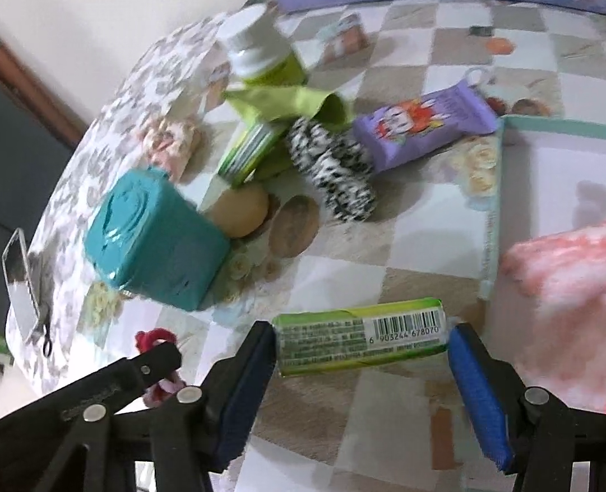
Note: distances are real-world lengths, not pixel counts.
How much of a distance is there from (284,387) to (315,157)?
6.00 inches

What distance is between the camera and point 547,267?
0.147 meters

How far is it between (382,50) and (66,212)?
0.504m

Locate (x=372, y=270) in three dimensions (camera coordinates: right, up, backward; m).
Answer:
(0.045, -0.016, -0.221)

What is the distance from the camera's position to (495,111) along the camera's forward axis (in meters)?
0.226

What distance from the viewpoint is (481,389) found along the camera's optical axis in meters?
0.074

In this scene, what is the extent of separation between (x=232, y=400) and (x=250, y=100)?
0.753 ft

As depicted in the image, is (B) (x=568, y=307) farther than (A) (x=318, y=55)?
No

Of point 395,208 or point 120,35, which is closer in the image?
point 395,208

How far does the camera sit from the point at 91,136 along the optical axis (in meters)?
0.535

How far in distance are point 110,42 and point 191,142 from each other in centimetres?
70.5

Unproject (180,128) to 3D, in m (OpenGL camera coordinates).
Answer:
(-0.138, 0.126, -0.347)

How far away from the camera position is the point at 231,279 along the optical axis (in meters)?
0.265

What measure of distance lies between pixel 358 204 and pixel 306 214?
0.170 ft

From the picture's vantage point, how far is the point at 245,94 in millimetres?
254

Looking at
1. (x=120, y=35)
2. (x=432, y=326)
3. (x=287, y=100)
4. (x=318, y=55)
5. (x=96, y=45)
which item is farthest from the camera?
(x=96, y=45)

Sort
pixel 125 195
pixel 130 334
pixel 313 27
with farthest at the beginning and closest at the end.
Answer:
1. pixel 313 27
2. pixel 130 334
3. pixel 125 195

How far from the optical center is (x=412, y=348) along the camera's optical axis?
0.357 feet

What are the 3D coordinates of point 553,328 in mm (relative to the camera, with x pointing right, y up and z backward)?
(119, -42, -131)

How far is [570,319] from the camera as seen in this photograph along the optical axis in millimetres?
128

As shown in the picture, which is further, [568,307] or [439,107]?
[439,107]

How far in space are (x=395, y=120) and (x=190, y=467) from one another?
236 millimetres

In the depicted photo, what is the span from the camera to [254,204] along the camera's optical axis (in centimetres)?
26.9
